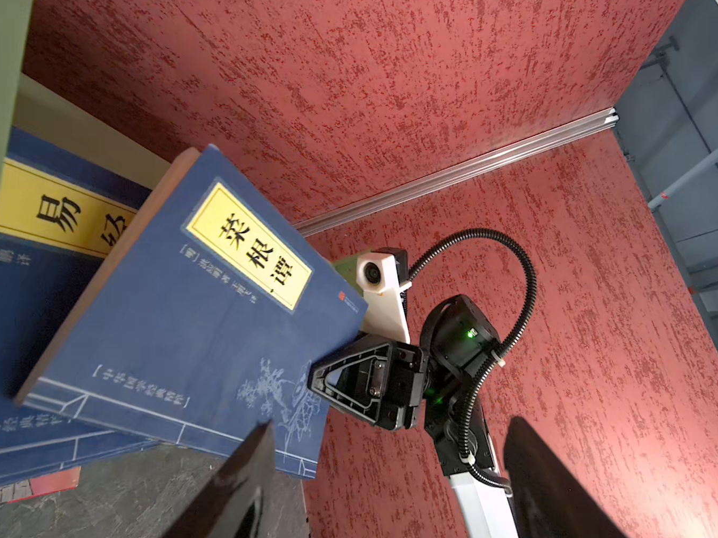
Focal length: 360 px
How far do I shift left or right to line up with the blue book at (208, 312)?
a) left 99 mm
b) right 99 mm
-> a) left 99 mm
To line the hand up with the yellow title label at (226, 226), how far left or right, and how far up or down?
a) left 91 mm / up 2 mm
b) right 91 mm / up 2 mm
-> a) left 91 mm / up 2 mm
fingertips to the yellow title label at (226, 226), forward component along the gripper's axis only?
a) 23 mm
b) 39 mm
c) 67 mm
d) 116 mm
-> d) 116 mm
How far to go forward till I'm level with the blue book at (208, 312)?
a) 224 mm
b) 347 mm
c) 145 mm
d) 93 mm
-> d) 93 mm
